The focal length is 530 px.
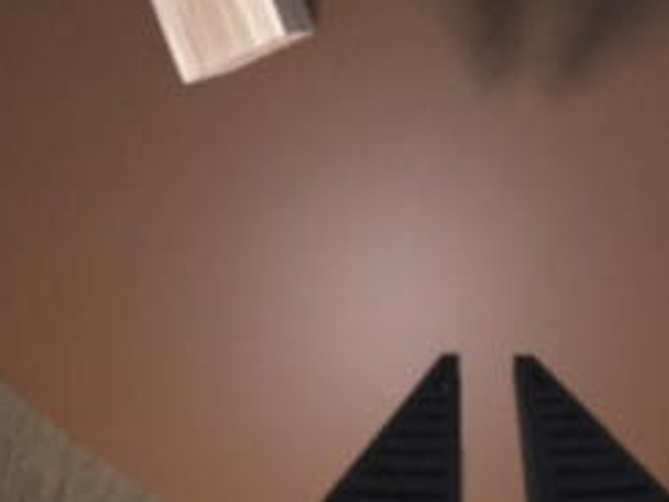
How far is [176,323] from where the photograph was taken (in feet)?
0.903

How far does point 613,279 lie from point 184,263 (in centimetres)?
20.6

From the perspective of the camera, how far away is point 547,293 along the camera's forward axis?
0.739ft

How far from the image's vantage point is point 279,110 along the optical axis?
0.711 feet

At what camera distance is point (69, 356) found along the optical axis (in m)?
0.307

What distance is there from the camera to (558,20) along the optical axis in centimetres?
17.7

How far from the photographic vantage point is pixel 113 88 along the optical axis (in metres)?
0.228

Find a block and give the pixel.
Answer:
(230, 4)

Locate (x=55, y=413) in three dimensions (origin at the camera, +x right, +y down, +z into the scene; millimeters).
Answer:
(-206, 111, 337)

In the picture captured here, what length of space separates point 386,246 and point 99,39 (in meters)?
0.166

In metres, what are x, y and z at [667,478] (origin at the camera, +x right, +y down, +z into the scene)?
(0.202, 0.144, 0.259)

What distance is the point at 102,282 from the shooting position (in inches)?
10.83

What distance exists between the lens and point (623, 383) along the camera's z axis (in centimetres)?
23.7
